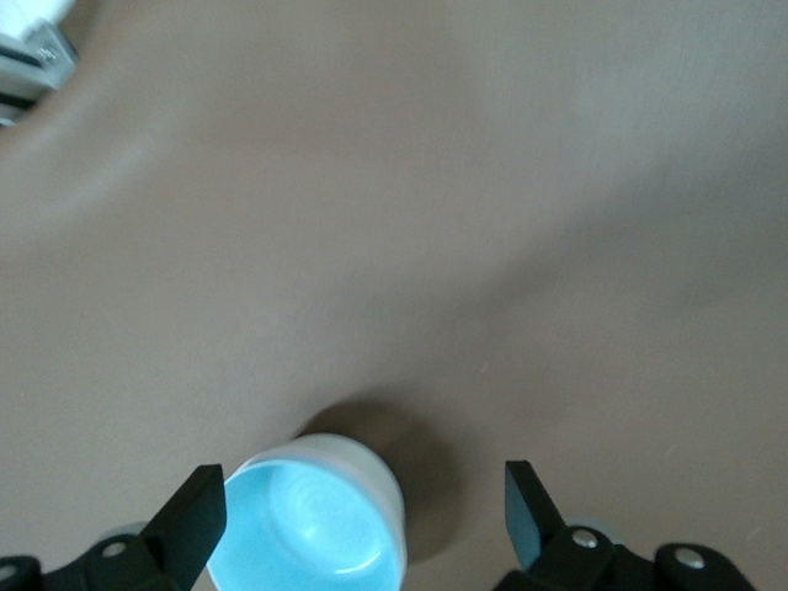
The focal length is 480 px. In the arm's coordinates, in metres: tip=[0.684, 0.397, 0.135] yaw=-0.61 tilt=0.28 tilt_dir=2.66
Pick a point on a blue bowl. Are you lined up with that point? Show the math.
Blue bowl: pixel (309, 531)
Spot straight below the gripper: (434, 365)
Error right in the picture ≈ -0.075 m
Error up in the picture ≈ -0.107 m
Picture right, in the arm's axes = (cos(yaw), sin(yaw)) = (cos(-0.61), sin(-0.61)) = (0.820, -0.573)
Picture up, in the arm's axes = (-sin(yaw), cos(yaw)) = (0.573, 0.820)
Move = error right × picture right + error up × picture up = -0.075 × (0.820, -0.573) + (-0.107) × (0.573, 0.820) = (-0.123, -0.045) m
New position = tip + move = (0.684, 0.397) + (-0.123, -0.045) = (0.561, 0.352) m
Length of the move = √((-0.123)² + (-0.045)²) = 0.131 m
Lined up (within 0.02 m)? 0.131 ≥ 0.02, so no
